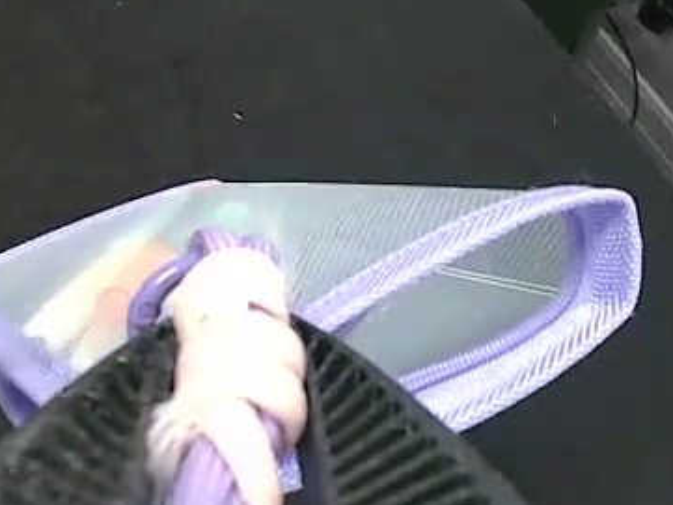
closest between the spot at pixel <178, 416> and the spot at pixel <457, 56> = The spot at pixel <178, 416>.
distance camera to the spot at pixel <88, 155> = 35.1 cm.
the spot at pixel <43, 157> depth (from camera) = 34.4 cm.
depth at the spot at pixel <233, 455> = 10.3 cm.
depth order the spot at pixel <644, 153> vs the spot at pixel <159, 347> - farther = The spot at pixel <644, 153>.
